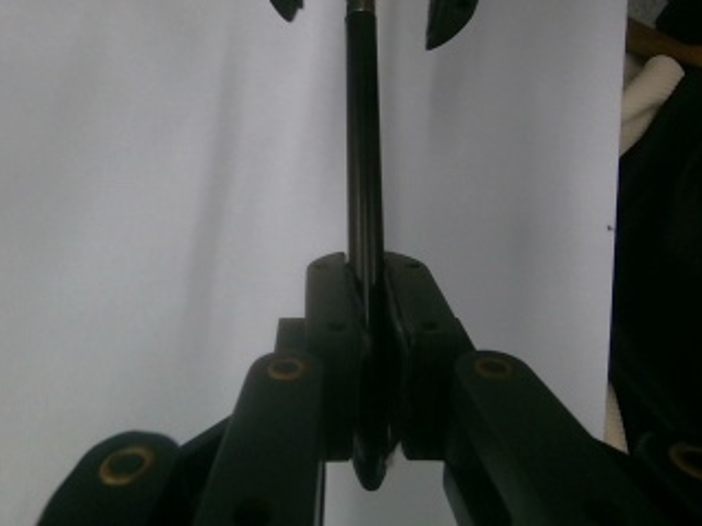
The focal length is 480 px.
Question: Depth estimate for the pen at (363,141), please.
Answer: It's roughly 9.5 cm from the lens.

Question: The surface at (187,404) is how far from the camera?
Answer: I'd say 15.1 cm.

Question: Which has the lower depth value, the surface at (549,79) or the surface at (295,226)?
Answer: The surface at (295,226) is closest.

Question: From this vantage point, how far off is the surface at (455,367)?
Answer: It's about 7.3 cm away.

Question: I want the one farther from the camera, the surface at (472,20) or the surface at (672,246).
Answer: The surface at (672,246) is further.

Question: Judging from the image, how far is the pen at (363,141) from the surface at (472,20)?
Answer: I get 14.0 cm.

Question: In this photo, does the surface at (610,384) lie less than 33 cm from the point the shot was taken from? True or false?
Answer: true

